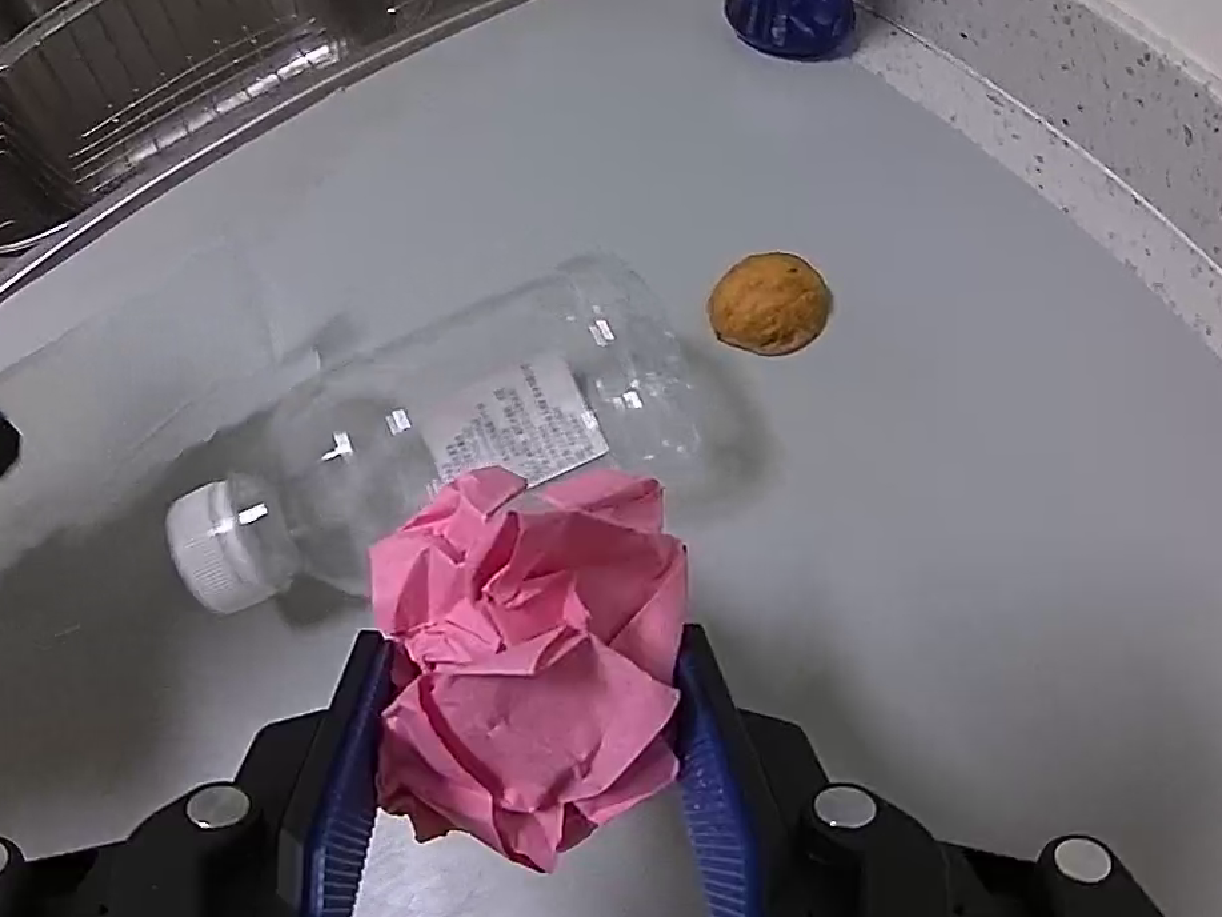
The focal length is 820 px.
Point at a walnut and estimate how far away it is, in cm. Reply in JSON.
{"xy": [772, 300], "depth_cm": 22.2}
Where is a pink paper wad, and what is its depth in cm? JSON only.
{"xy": [535, 620], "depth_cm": 11.0}
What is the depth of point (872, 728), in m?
0.174
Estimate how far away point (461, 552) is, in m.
0.118
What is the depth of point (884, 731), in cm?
17.4
